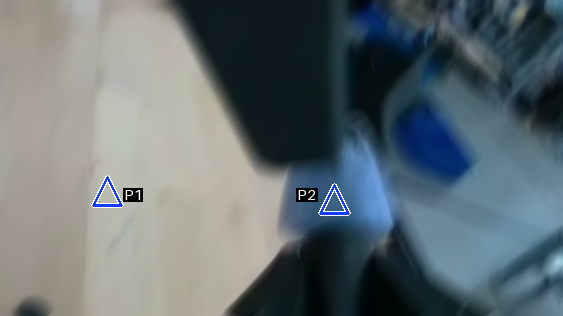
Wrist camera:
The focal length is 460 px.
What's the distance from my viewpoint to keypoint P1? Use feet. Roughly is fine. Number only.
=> 1
